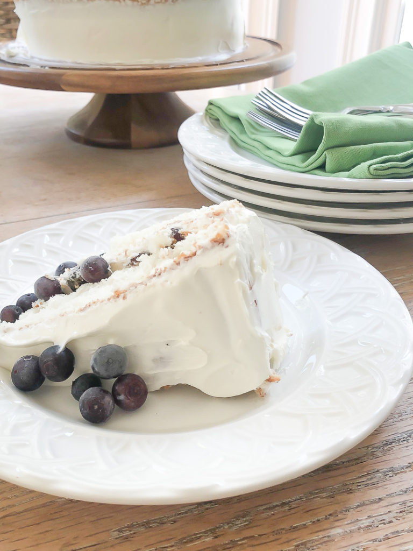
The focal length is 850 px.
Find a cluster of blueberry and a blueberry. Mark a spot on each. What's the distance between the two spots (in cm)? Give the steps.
Cluster of blueberry: pixel (85, 382), depth ≈ 38.4 cm
Blueberry: pixel (129, 391), depth ≈ 37.6 cm
Offset across the image ≈ 2.1 cm
Depth offset = 38.4 - 37.6 = 0.8 cm
Total distance = √(offset across the image² + depth offset²) = √(2.1² + 0.8²) = 2.2 cm
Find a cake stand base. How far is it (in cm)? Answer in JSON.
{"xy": [129, 120], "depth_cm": 76.0}
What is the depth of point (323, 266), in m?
0.479
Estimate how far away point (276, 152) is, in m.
0.583
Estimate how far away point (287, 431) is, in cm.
34.8
